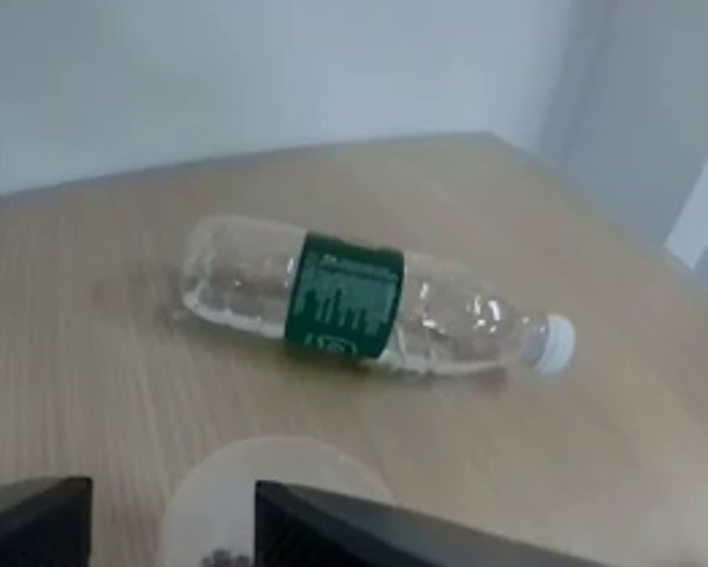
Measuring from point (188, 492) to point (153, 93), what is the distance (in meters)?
0.387

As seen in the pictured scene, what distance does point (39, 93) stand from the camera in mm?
299

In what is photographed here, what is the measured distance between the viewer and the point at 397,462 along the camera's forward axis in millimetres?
210

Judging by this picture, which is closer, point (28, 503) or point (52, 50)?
point (28, 503)

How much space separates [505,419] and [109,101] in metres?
0.436

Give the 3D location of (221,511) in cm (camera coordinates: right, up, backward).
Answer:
(-5.3, -10.4, -16.5)

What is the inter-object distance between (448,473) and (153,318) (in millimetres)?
195

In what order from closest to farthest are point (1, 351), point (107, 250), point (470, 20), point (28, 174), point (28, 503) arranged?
point (28, 503) < point (1, 351) < point (107, 250) < point (28, 174) < point (470, 20)

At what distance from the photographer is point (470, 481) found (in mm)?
212

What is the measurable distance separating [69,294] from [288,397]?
0.171 m

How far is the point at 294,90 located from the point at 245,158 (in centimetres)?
10.0

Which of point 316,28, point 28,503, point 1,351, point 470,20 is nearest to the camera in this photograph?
point 28,503

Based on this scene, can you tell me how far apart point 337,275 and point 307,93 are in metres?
0.340

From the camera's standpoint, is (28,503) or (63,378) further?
(63,378)

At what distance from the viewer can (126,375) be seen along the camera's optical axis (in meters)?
0.203

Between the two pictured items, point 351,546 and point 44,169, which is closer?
point 351,546

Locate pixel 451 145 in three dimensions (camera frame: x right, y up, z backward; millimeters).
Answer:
(141, 187, -590)

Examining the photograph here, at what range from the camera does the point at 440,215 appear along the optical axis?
419mm

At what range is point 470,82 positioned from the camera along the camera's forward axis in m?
0.604

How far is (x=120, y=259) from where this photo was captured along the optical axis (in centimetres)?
27.8

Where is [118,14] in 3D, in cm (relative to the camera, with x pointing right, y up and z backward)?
(-20.1, 26.5, -30.5)

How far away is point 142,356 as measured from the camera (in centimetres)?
21.6

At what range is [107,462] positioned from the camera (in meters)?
0.163
